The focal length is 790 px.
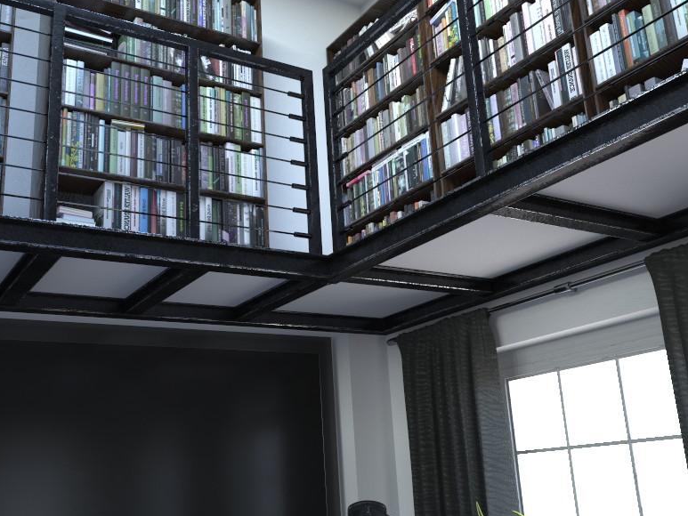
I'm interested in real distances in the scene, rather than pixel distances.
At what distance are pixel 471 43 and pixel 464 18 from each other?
99 mm

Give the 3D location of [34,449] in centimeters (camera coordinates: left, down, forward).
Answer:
(131, 81, 335)

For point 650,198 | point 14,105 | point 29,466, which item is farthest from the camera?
point 14,105

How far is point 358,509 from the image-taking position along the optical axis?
3184 millimetres

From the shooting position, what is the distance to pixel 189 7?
3934 millimetres

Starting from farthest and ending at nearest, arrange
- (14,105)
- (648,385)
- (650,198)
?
(14,105) > (648,385) > (650,198)

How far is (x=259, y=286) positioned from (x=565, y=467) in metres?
1.55

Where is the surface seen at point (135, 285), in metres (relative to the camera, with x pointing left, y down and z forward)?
(0.88, 0.11, 3.33)

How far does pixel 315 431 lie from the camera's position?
411cm

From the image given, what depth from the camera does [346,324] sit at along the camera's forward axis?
4188 mm

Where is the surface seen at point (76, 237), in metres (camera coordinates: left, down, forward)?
(0.89, -0.07, 2.63)

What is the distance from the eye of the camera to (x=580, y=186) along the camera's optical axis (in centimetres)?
252

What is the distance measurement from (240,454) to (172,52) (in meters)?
1.97

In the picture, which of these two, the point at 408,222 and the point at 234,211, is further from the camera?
the point at 234,211

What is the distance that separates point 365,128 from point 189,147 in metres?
1.54

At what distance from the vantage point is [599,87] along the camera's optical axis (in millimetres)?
2923

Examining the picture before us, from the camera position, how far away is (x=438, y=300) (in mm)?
3941

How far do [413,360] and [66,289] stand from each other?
1.71 m

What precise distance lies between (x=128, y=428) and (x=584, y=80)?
8.06ft

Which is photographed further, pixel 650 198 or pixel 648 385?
pixel 648 385

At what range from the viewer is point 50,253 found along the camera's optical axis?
260 cm

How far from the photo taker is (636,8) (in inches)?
116

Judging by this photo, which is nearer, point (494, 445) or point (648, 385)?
point (648, 385)
